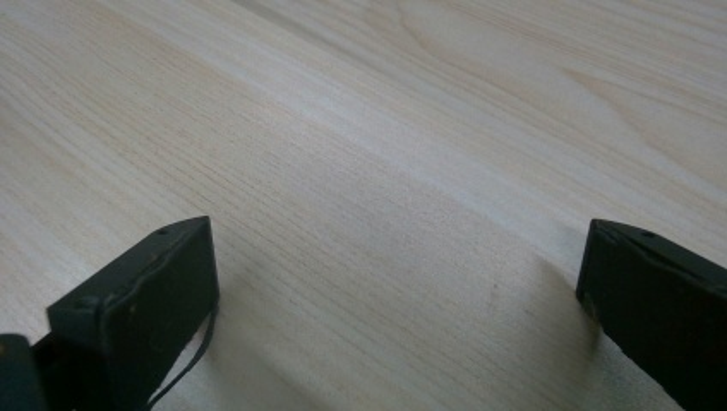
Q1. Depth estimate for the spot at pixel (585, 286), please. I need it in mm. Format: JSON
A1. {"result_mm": 96}

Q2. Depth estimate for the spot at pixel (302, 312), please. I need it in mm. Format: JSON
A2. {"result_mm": 101}

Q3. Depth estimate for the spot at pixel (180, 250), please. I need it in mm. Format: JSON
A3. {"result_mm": 71}

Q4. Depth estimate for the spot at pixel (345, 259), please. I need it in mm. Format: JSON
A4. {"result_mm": 107}

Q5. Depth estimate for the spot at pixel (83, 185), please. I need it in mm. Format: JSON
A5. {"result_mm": 118}

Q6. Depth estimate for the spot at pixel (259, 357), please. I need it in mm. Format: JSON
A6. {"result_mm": 96}

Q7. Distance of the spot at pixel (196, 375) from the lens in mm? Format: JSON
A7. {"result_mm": 94}

